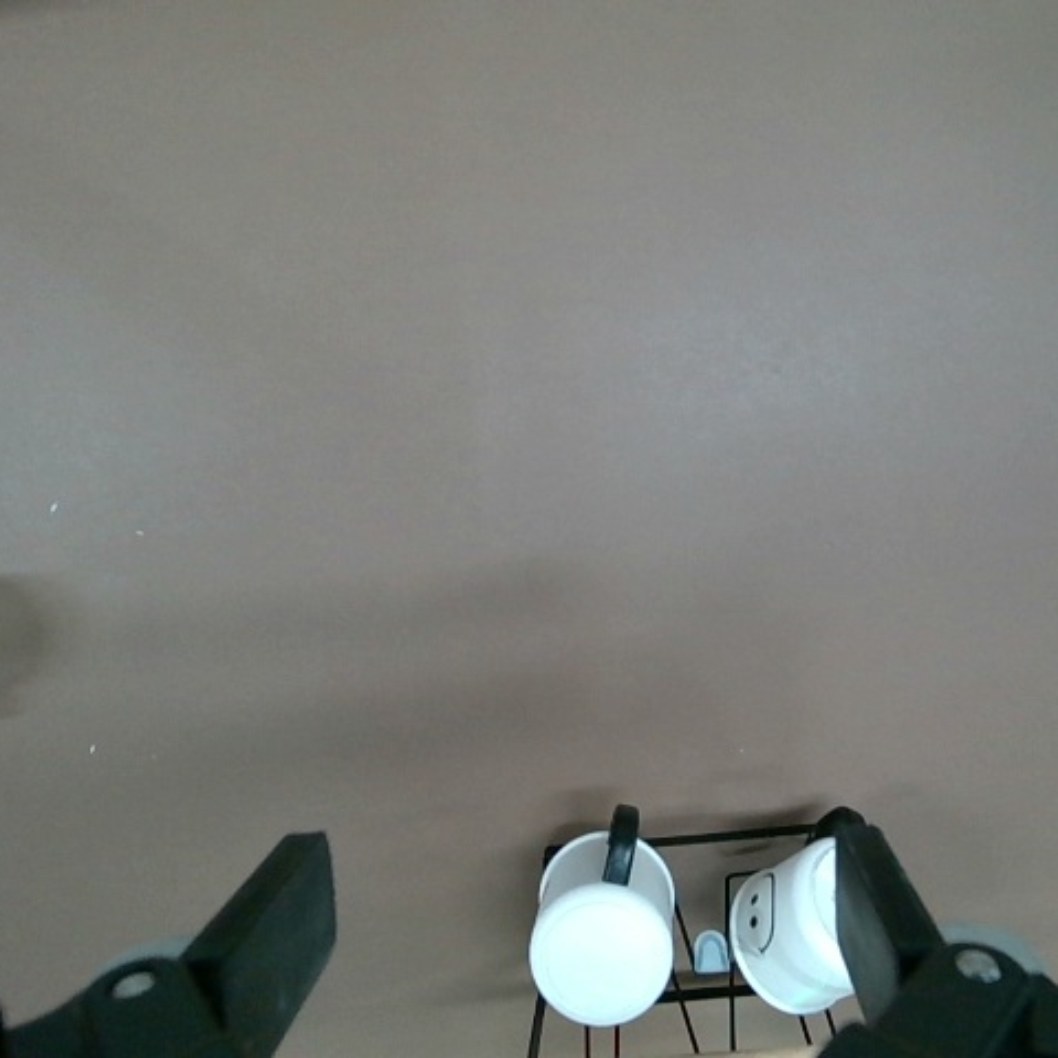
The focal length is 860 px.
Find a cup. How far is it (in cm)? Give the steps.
Pixel: (600, 942)
Edges: (538, 915), (671, 915)
Apparent span = 671 − 538 = 133 px
Real span ≈ 8.3 cm
Distance = focal length × real span / apparent span = 860 × 8.3 / 133 = 53.7 cm
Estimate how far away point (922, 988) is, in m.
0.101
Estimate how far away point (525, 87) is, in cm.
60.2
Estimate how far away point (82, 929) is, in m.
0.664
